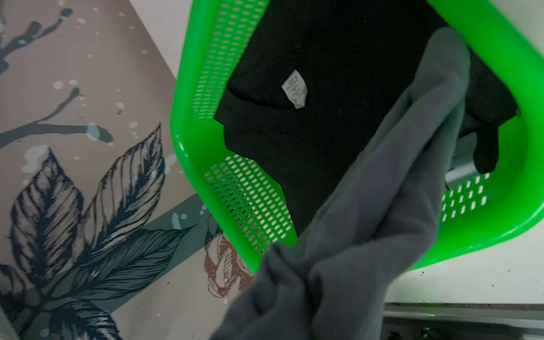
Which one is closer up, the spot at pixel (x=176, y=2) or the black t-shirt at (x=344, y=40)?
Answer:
the black t-shirt at (x=344, y=40)
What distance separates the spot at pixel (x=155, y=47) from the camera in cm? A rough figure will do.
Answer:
around 59 cm
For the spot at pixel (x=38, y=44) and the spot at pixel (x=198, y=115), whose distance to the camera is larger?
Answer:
the spot at pixel (x=38, y=44)
